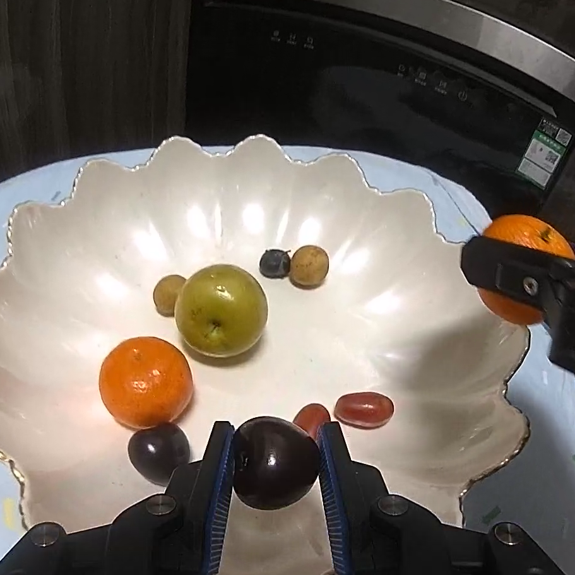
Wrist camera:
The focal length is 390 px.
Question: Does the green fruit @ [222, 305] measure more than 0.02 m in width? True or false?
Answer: True

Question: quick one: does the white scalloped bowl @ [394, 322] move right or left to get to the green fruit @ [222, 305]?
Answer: Left

